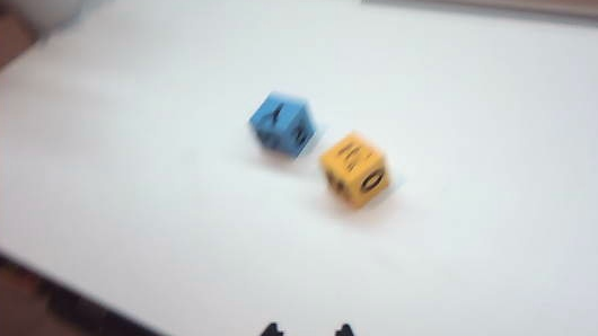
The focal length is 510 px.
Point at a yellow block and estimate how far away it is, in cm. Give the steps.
Pixel: (353, 164)
Edges: (336, 144), (375, 194)
Size in the image = sqrt((375 - 336)^2 + (194 - 144)^2) = 63 px
True size ≈ 6.6 cm
Distance = focal length * true size / size in the image = 510 * 6.6 / 63 = 53.4 cm
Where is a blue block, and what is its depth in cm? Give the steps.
Pixel: (282, 126)
Edges: (259, 105), (307, 141)
Size in the image = sqrt((307 - 259)^2 + (141 - 105)^2) = 60 px
True size ≈ 6.9 cm
Distance = focal length * true size / size in the image = 510 * 6.9 / 60 = 58.6 cm
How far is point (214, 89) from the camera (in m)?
0.72
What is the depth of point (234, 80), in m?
0.72
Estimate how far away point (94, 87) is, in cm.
77.1
